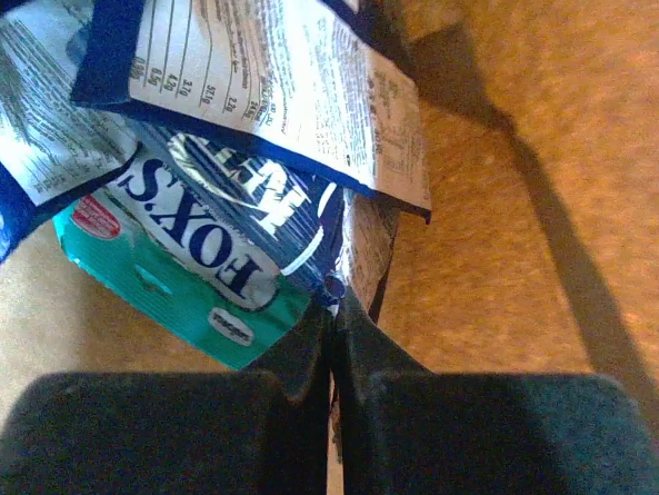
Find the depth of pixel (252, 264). About 144 mm.
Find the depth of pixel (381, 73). About 161 mm.
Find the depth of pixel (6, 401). About 168 mm.
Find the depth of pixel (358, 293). About 138 mm.
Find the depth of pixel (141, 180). About 136 mm.
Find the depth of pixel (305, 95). About 132 mm.
